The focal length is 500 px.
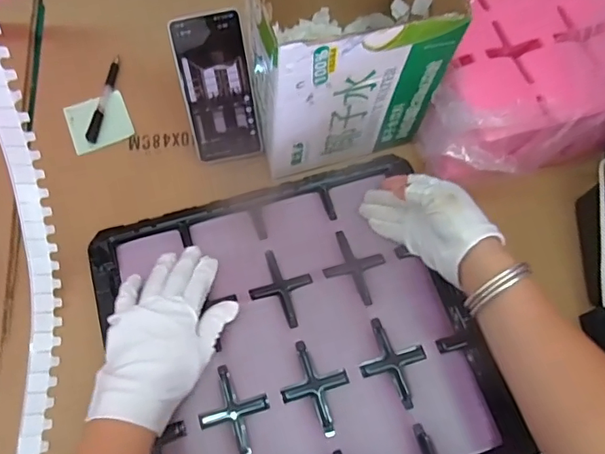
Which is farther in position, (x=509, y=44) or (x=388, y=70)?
(x=509, y=44)

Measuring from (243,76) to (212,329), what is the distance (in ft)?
0.91

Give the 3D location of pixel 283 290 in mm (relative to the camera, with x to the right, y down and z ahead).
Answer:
(-23, 67, 515)

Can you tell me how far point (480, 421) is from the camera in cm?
48.1

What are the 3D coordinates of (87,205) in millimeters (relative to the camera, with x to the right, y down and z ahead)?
(-251, -24, 552)

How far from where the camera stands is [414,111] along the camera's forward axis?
0.57 m

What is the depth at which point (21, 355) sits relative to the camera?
0.49 meters

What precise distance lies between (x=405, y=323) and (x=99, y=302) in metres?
0.32

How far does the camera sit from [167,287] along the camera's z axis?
48.5cm

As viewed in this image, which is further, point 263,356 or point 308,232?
point 308,232

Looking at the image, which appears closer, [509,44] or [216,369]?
[216,369]

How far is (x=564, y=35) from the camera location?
0.58 meters

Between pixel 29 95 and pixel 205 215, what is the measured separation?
0.31m

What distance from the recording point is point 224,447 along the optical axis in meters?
0.45

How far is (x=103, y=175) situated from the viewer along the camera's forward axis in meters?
0.58

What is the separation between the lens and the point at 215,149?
23.02 inches

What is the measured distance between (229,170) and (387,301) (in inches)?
9.50

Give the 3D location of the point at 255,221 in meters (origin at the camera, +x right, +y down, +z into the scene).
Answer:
(-0.057, -0.005, 0.556)

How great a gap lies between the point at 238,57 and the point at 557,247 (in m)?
0.43

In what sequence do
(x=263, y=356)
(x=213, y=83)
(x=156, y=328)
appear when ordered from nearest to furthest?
(x=156, y=328)
(x=263, y=356)
(x=213, y=83)

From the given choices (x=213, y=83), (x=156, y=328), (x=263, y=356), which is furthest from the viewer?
(x=213, y=83)

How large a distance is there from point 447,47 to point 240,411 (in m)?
0.40

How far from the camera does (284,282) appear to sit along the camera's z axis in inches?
20.74
